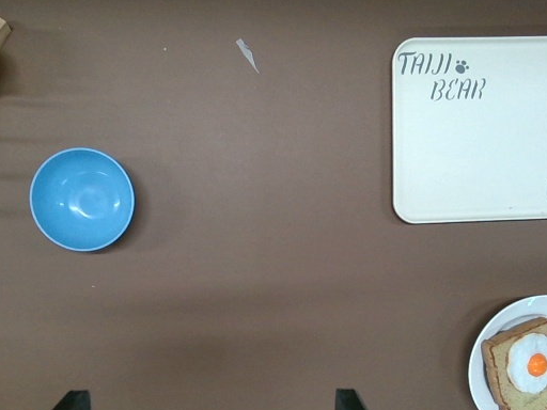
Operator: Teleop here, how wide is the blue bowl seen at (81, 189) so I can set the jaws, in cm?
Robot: It's about 13.4 cm across.
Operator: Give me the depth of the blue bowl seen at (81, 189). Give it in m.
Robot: Roughly 0.574 m.
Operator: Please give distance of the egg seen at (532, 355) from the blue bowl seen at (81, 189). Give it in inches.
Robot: Approximately 27.4 in.
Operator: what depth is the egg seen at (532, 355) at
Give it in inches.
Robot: Approximately 23.9 in.
